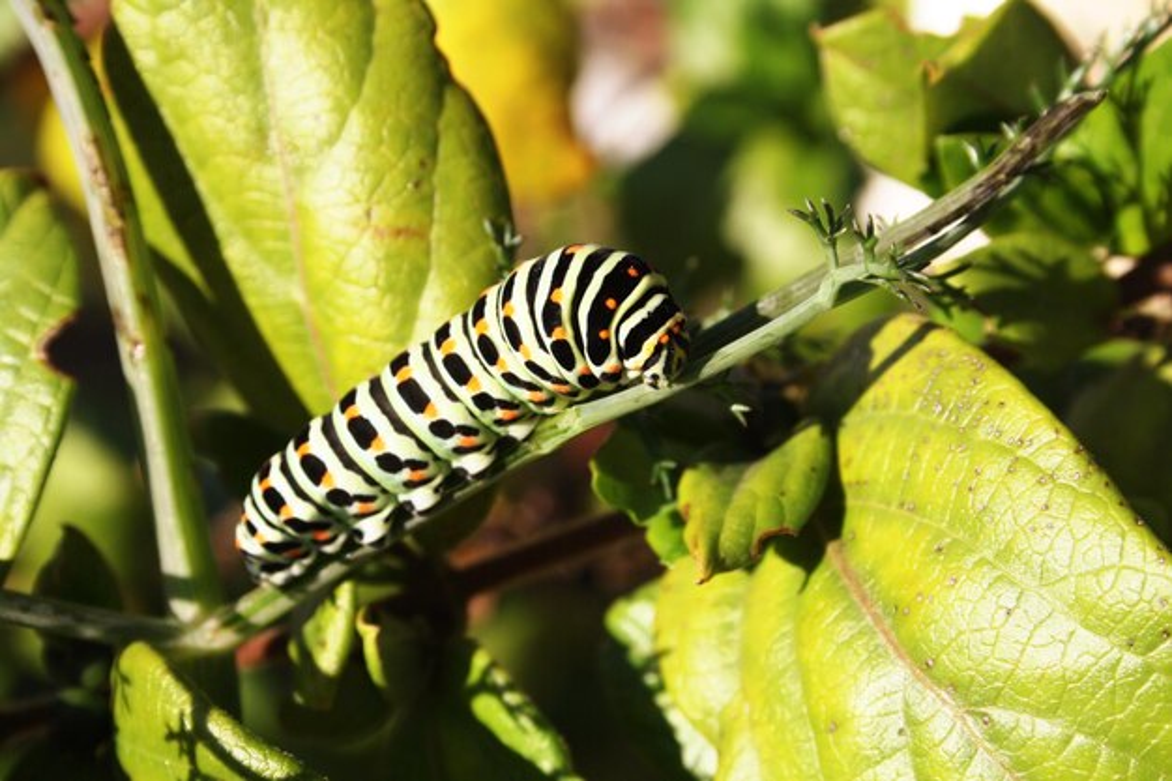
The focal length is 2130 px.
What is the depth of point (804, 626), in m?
0.16
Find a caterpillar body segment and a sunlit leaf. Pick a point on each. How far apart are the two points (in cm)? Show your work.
Caterpillar body segment: at (461, 407), depth ≈ 16.9 cm
Sunlit leaf: at (753, 501), depth ≈ 15.6 cm
Gap in the image plane ≈ 2.3 cm
Depth gap = 16.9 − 15.6 = 1.3 cm
Straight-line distance = √(gap in the image plane² + depth gap²) = √(2.3² + 1.3²) = 2.6 cm
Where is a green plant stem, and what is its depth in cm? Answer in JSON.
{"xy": [719, 347], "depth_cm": 15.6}
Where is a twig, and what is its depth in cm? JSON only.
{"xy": [543, 553], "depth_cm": 19.1}
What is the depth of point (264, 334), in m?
0.18
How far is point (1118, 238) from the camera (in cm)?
17.7
